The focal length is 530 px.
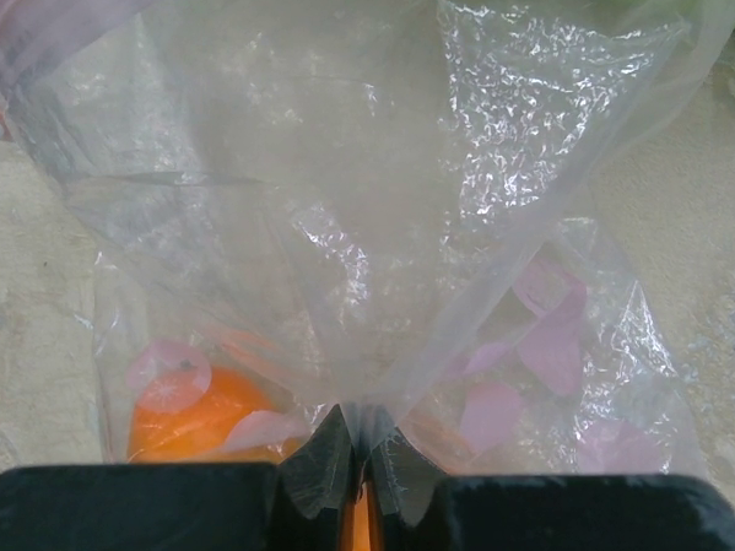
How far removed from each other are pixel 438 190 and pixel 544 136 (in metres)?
0.051

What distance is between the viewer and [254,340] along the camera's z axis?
0.717ft

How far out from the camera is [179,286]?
8.63 inches

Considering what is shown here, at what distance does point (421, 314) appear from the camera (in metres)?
0.224

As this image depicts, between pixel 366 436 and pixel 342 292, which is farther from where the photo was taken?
pixel 342 292

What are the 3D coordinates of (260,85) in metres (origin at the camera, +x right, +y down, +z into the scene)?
(-0.045, -0.079, 0.222)

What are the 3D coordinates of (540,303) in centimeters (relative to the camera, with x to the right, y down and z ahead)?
(7.3, 1.2, 22.3)

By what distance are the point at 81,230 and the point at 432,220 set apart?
0.146 metres

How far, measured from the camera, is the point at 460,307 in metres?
0.223

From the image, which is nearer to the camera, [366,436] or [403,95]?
[366,436]

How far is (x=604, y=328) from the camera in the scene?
0.226 metres

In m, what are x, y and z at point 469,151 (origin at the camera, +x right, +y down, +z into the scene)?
(0.043, -0.052, 0.223)

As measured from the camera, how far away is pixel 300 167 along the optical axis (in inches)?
8.80

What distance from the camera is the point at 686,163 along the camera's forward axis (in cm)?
23.0

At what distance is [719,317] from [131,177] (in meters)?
0.258

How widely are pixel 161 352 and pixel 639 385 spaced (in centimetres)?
19.8

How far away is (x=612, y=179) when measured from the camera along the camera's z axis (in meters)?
0.229

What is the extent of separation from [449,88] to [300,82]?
0.063 meters

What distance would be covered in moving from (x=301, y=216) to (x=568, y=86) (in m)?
0.125

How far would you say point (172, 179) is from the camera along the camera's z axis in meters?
0.218
